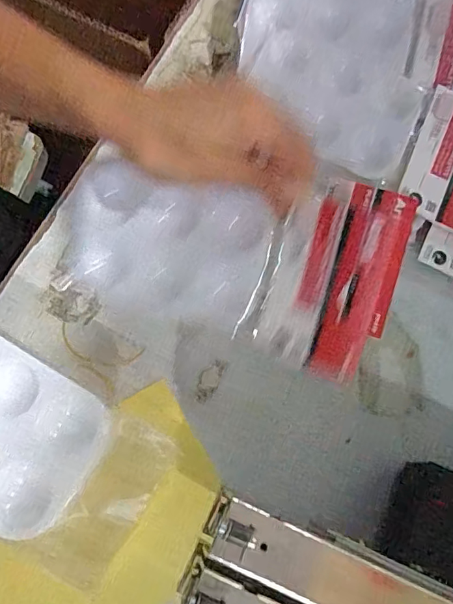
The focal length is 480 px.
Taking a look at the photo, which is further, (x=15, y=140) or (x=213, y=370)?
(x=15, y=140)

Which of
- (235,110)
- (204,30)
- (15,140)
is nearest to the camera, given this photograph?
(235,110)

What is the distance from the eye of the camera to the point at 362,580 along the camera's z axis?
0.660 ft

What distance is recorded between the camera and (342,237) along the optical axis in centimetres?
27.6

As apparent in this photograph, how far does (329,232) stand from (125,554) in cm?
23.0

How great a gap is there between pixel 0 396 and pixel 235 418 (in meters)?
0.146

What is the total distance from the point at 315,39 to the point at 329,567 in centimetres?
34.3

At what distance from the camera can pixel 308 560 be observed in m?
0.201

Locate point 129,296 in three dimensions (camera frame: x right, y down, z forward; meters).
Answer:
(-0.066, -0.004, 0.332)

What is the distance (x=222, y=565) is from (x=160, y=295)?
17.7 centimetres

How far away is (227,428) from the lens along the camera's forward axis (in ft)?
1.060

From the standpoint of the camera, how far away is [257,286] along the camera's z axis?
310 millimetres

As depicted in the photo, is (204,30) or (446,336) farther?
(204,30)

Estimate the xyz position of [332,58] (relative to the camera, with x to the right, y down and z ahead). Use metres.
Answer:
(0.078, -0.178, 0.354)

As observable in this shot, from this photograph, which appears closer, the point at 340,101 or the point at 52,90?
the point at 52,90

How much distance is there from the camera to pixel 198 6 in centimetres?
42.1

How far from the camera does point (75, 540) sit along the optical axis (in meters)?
0.271

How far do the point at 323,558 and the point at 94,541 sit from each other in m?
0.133

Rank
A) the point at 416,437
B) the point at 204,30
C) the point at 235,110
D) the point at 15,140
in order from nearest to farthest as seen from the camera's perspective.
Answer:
1. the point at 235,110
2. the point at 416,437
3. the point at 204,30
4. the point at 15,140

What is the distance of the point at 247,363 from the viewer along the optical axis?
0.331 metres

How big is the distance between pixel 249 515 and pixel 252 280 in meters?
0.149

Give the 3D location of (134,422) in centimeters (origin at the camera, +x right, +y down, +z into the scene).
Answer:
(-6.1, 7.9, 32.0)

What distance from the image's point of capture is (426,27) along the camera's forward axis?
361 millimetres
